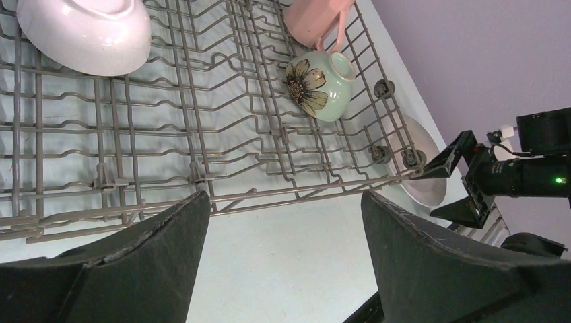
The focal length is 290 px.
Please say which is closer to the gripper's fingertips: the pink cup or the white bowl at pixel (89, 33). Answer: white bowl
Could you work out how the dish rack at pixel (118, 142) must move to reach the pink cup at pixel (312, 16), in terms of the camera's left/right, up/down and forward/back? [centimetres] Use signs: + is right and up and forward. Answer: (20, 21, 18)
